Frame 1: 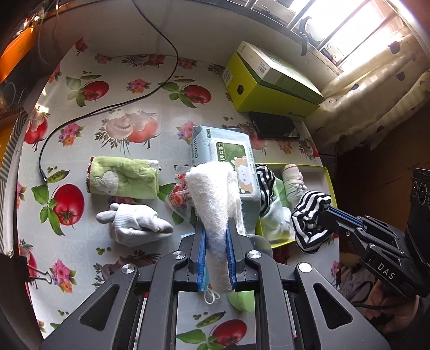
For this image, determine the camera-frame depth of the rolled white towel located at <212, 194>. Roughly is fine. 10cm
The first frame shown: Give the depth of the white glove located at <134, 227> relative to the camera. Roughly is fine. 18cm
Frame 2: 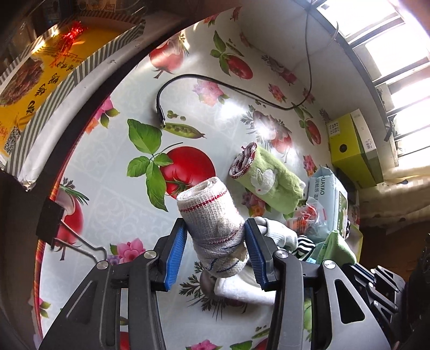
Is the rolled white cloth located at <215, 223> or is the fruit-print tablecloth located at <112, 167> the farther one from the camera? The fruit-print tablecloth
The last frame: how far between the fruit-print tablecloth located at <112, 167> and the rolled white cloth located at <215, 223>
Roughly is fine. 13cm
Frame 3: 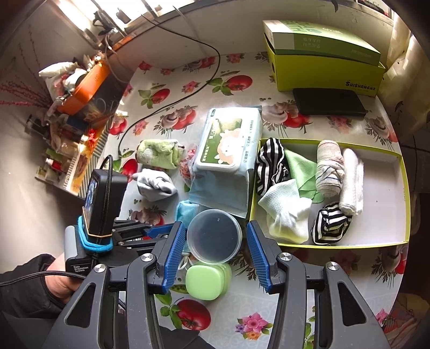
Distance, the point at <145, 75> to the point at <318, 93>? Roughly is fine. 54cm
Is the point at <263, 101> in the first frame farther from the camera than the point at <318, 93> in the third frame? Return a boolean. True
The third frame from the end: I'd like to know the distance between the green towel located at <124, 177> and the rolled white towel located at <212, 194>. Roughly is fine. 17cm
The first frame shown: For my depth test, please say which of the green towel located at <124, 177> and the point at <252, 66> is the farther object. The point at <252, 66>
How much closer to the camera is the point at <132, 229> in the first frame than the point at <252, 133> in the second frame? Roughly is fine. 7cm
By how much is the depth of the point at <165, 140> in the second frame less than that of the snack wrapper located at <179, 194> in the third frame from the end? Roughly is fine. 4cm
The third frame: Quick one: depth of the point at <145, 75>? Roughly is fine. 46cm
